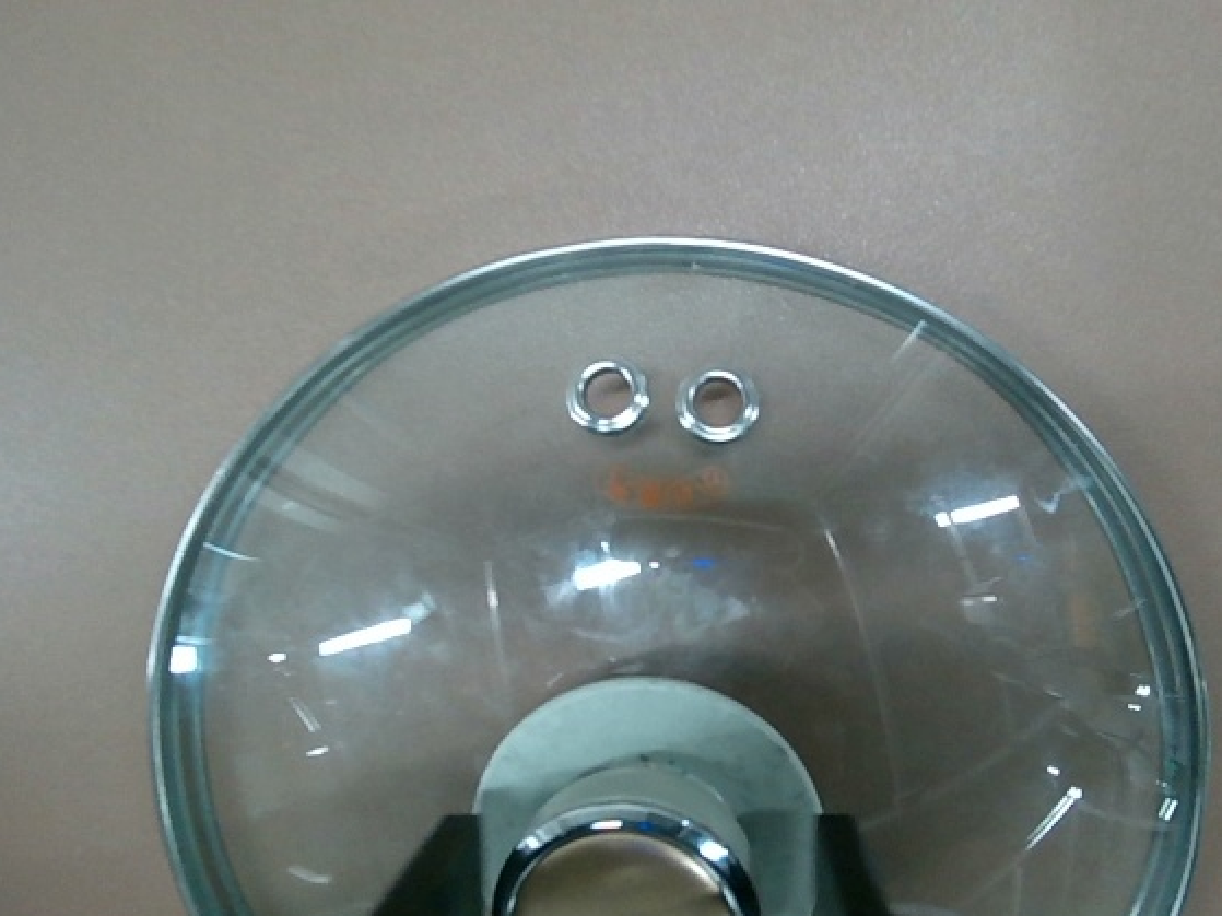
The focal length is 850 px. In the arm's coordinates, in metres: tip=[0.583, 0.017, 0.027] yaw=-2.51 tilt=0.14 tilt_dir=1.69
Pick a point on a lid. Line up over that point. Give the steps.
Lid: pixel (733, 471)
Spot straight below the gripper: (646, 854)
Gap right in the picture: about 0.016 m
Gap up in the picture: about 0.070 m
Picture right, in the arm's axes = (cos(yaw), sin(yaw)) = (cos(-2.51), sin(-2.51)) = (-0.807, -0.590)
Picture up, in the arm's axes = (-sin(yaw), cos(yaw)) = (0.590, -0.807)
Move = gap right * picture right + gap up * picture up = 0.016 * (-0.807, -0.590) + 0.070 * (0.590, -0.807) = (0.028, -0.066) m
Goal = tip + move = (0.583, 0.017) + (0.028, -0.066) = (0.611, -0.049) m
Distance to move = sqrt(0.028^2 + (-0.066)^2) = 0.072 m
Already lined up (within 0.02 m)? 0.072 >= 0.02, so no
